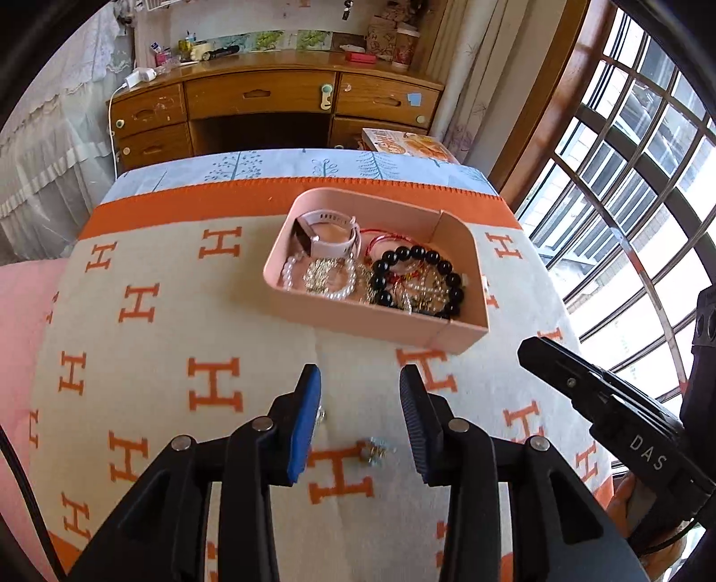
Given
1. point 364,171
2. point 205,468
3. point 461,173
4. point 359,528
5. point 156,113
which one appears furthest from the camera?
point 156,113

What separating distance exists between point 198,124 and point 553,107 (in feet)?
3.65

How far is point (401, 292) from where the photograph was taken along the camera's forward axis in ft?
0.83

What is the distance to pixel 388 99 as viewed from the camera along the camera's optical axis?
0.70 metres

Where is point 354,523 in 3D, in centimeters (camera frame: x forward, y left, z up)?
(15.1, 0.1, -15.7)

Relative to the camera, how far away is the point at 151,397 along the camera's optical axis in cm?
17.0

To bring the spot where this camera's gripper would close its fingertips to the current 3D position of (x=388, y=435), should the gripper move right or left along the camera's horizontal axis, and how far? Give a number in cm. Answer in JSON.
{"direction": "right", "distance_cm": 2.5}

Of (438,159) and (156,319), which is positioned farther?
(438,159)

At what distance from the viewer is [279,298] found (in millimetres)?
201

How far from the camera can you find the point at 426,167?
410 mm

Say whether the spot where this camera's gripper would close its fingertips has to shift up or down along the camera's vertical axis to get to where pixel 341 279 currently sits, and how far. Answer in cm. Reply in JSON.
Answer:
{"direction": "up", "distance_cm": 5.7}

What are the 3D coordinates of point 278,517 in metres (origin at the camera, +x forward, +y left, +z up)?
(0.145, 0.055, -0.150)

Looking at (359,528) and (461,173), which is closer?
(359,528)

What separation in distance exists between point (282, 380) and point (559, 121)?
2.947 feet

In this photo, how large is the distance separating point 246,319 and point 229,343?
2.6 centimetres

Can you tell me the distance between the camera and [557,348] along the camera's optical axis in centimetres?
11.9

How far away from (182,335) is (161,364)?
0.03m

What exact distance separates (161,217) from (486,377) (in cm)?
40.4

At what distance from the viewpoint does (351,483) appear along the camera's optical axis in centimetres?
16.8

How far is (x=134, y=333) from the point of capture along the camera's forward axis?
19.3 centimetres

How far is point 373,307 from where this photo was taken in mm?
192

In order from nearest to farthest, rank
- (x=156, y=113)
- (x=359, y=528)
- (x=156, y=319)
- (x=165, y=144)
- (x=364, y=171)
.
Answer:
(x=359, y=528) < (x=156, y=319) < (x=364, y=171) < (x=156, y=113) < (x=165, y=144)

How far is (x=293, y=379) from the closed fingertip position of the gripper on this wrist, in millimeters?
90

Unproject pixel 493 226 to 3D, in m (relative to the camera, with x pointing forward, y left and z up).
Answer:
(0.349, -0.196, 0.111)

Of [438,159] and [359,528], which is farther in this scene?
[438,159]

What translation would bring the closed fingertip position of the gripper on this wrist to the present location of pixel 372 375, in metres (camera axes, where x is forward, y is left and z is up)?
(0.084, -0.013, -0.022)

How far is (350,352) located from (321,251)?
92mm
